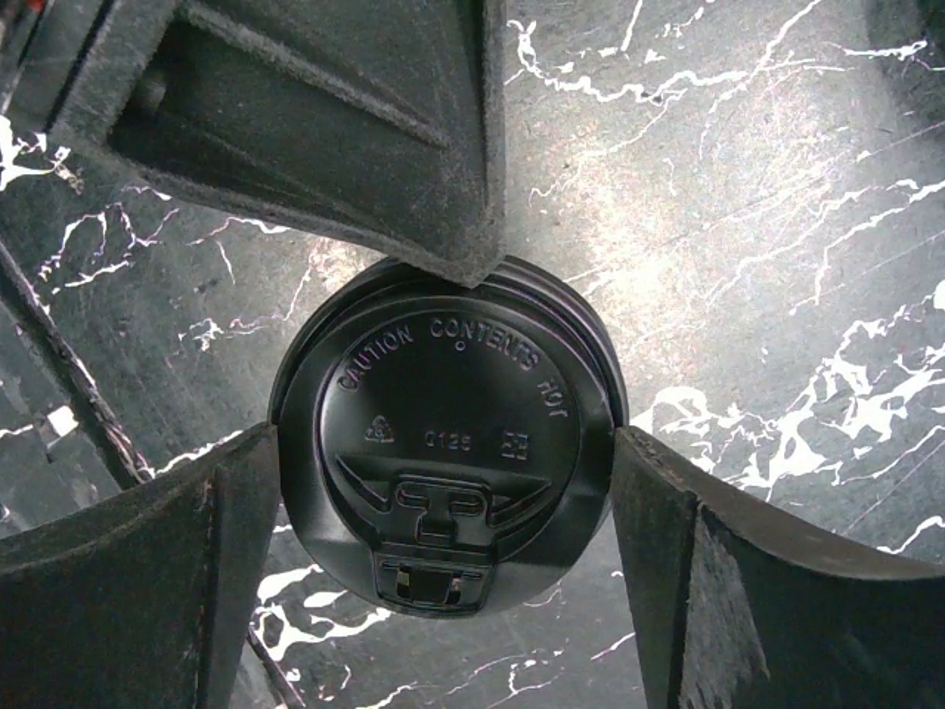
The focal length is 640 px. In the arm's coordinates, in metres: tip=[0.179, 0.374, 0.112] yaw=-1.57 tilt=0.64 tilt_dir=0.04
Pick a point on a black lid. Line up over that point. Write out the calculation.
Black lid: pixel (448, 395)
Spot straight below the gripper: (444, 436)
Offset right in the image ~ 0.001 m
Offset up in the image ~ 0.012 m
Image right, in the arm's axes = (cos(yaw), sin(yaw)) = (cos(-1.57), sin(-1.57)) = (0.001, -1.000)
Image up, in the arm's axes = (-sin(yaw), cos(yaw)) = (1.000, 0.001)
Move = offset right * image right + offset up * image up = 0.001 * (0.001, -1.000) + 0.012 * (1.000, 0.001) = (0.012, -0.001) m
New position = tip + move = (0.179, 0.374) + (0.012, -0.001) = (0.191, 0.373) m
Length of the move = sqrt(0.012**2 + (-0.001)**2) = 0.012 m
Already lined up (within 0.02 m)? 0.012 < 0.02, so yes
